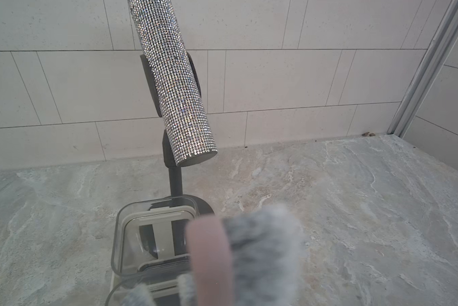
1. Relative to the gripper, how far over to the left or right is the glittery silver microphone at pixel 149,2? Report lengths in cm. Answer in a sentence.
Compared with the fingertips, the glittery silver microphone at pixel 149,2 sits off to the side by 5.9 centimetres left.
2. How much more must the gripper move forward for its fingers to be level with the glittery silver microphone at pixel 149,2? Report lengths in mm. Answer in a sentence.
The along-axis distance from the fingertips to the glittery silver microphone at pixel 149,2 works out to 168 millimetres.
